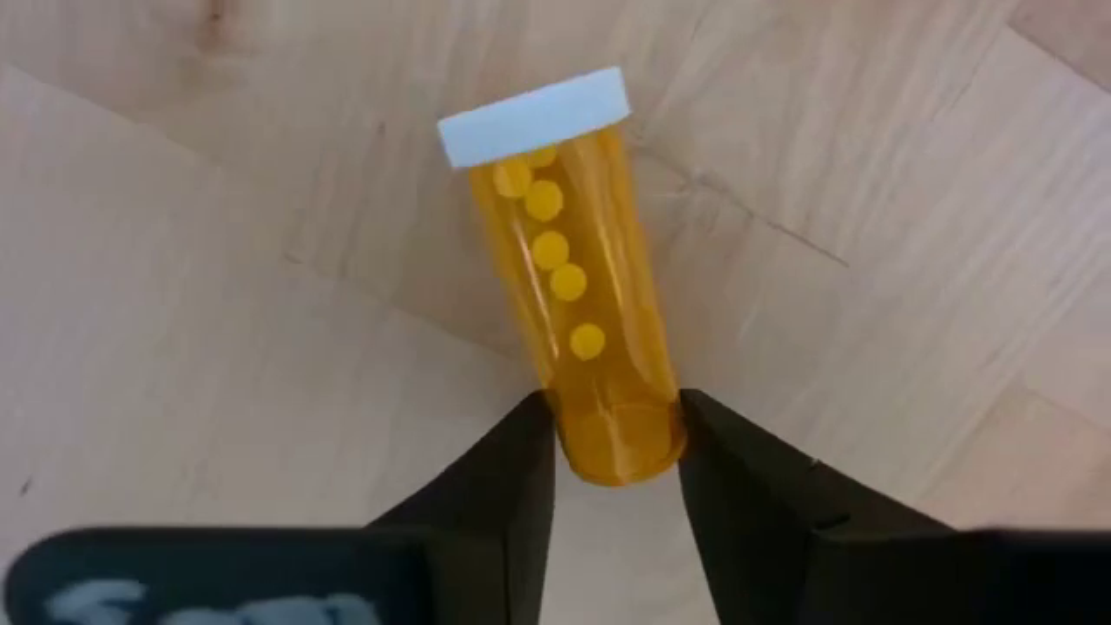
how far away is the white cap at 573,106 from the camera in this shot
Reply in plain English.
The white cap at 573,106 appears at a camera distance of 7.5 centimetres.

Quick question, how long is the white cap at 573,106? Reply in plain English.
In the real world, the longest dimension of the white cap at 573,106 is about 2.5 centimetres.

